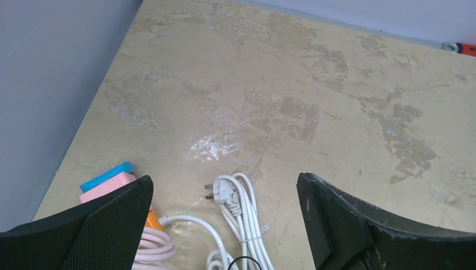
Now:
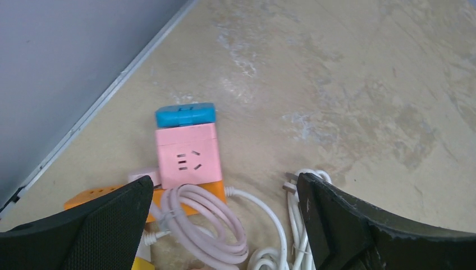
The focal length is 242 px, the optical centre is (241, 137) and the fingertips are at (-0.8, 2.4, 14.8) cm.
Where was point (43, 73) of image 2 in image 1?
out of view
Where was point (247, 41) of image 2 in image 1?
[143, 106]
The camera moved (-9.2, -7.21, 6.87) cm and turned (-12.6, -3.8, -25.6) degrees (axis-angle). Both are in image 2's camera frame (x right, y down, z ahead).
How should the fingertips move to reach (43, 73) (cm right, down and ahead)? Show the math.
Same point in image 1: out of view, so can't triangulate
Depth: about 22.1 cm
Right of the camera: about -18.4 cm
Down from the camera: about -5.8 cm
Offset = (right, down, depth) - fingertips = (-18.4, -5.8, 22.1) - (-0.8, 2.4, 14.8) = (-17.6, -8.2, 7.3) cm
Between the fingers? no
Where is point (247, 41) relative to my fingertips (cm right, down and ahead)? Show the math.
Same point in image 1: (143, 106)
Lens distortion: small
Without the rotation = (143, 106) rotated by (12.6, 3.8, 25.6) degrees = (190, 14)
Disparity in x = 190 - 247 = -57 px
Pixels from centre = 190 - 241 = -51 px
Depth = (focal length * move right - pixels from centre * move ahead) / disparity = (242 * (-9.2) - (-51) * 6.87) / (-57) = (-2226.4 - (-350.37)) / (-57) = -1876.03 / (-57) = 32.9 cm
Right of the camera = (x - centre x) * depth / focal length = (247 - 241) * 32.9 / 242 = 0.8 cm
Down from the camera = (y - centre y) * depth / focal length = (41 - 137) * 32.9 / 242 = -13.1 cm
Offset = (right, down, depth) - fingertips = (0.8, -13.1, 32.9) - (-0.8, 2.4, 14.8) = (1.6, -15.5, 18.1) cm
Between the fingers? no
